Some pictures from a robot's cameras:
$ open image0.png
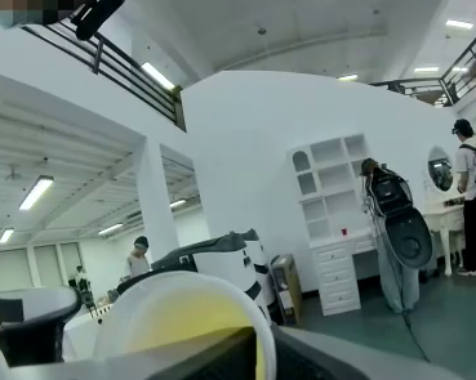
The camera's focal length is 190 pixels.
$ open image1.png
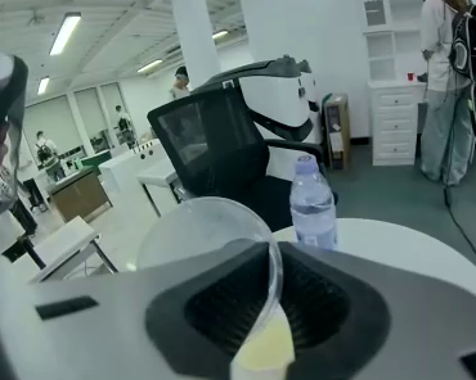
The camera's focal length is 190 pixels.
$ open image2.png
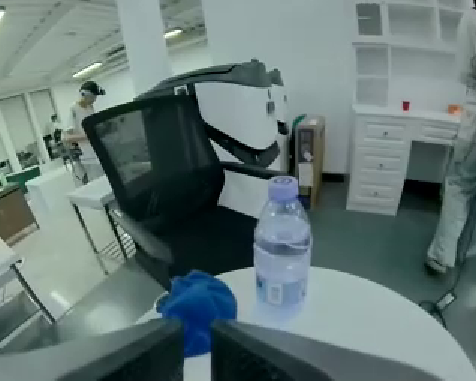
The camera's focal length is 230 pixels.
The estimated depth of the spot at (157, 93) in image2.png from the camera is 3.4 feet.
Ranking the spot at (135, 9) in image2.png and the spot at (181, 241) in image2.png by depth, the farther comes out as the spot at (135, 9) in image2.png.
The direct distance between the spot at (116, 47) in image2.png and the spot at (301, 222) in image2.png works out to 17.5 feet.
